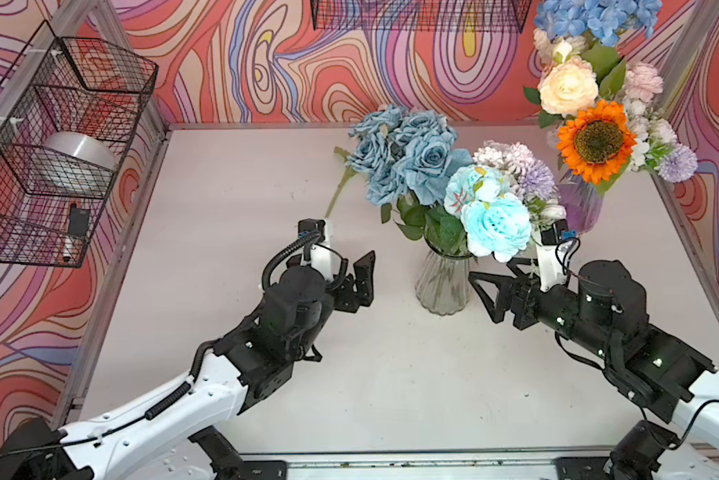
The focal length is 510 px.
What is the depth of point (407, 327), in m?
0.915
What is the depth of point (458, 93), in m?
1.227
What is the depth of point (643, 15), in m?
0.782
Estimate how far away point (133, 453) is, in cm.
46.1
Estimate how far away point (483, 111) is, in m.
1.263
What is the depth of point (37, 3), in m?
0.838
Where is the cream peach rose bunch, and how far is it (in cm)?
(576, 75), 72.6 cm
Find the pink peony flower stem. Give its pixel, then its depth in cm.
(642, 82), 85.8 cm
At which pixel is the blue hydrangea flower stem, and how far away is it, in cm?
(604, 4), 75.2 cm
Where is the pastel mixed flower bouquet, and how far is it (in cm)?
(656, 147), 79.2 cm
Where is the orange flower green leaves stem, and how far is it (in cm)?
(597, 144), 68.0 cm
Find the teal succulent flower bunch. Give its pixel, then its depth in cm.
(404, 157), 66.9 cm
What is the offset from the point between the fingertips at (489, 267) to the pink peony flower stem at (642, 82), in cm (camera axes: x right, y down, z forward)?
27.9, -29.5, 9.4
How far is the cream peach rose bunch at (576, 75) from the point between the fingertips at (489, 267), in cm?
30.7
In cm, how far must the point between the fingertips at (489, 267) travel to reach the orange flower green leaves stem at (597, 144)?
23.6
